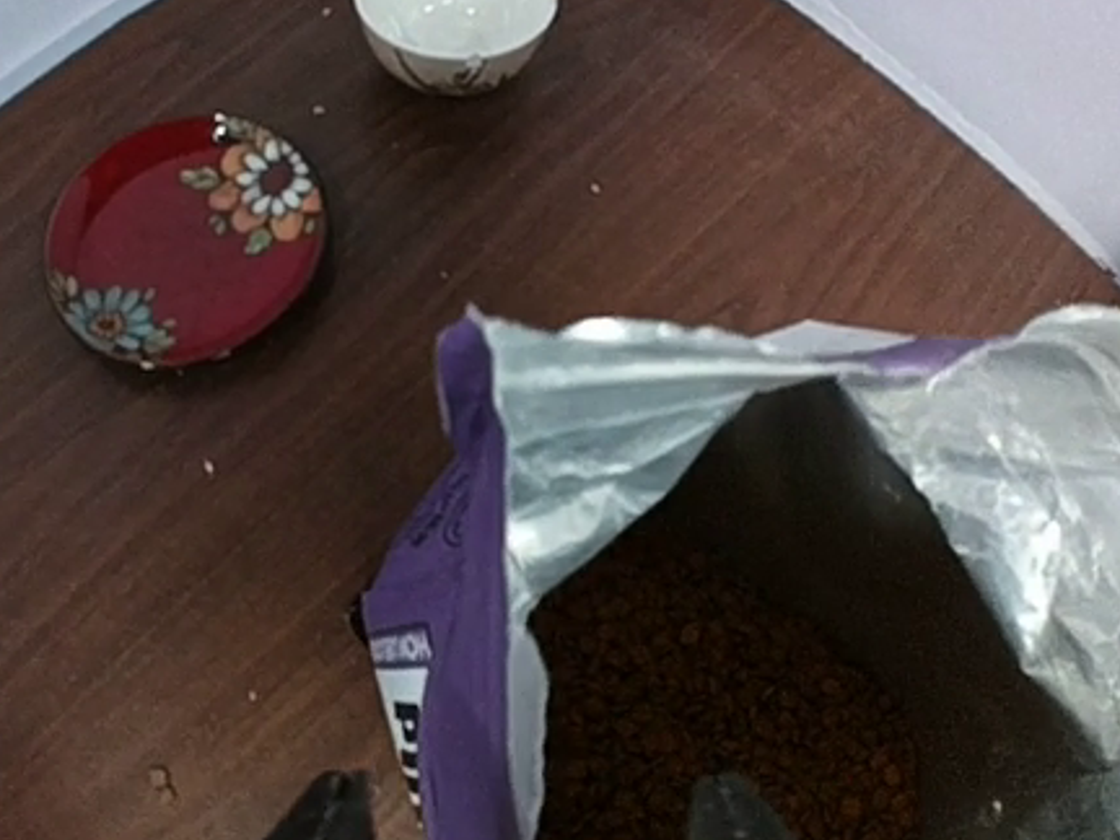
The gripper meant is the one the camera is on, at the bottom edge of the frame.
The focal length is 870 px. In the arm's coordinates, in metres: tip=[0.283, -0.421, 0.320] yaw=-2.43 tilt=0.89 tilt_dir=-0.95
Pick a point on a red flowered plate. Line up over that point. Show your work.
Red flowered plate: pixel (185, 237)
Going straight down, the gripper lands at: (450, 777)
Offset right in the image ≈ -0.157 m
Offset up in the image ≈ 0.265 m
Image right, in the arm's axes = (cos(yaw), sin(yaw)) = (cos(-2.43), sin(-2.43)) = (-0.757, -0.653)
Image up, in the arm's axes = (-sin(yaw), cos(yaw)) = (0.653, -0.757)
Move = offset right × image right + offset up × image up = -0.157 × (-0.757, -0.653) + 0.265 × (0.653, -0.757) = (0.292, -0.098) m
New position = tip + move = (0.283, -0.421) + (0.292, -0.098) = (0.575, -0.519) m
Length of the move = √(0.292² + (-0.098)²) = 0.308 m
Lined up before the move (within 0.02 m)? 0.308 ≥ 0.02, so no
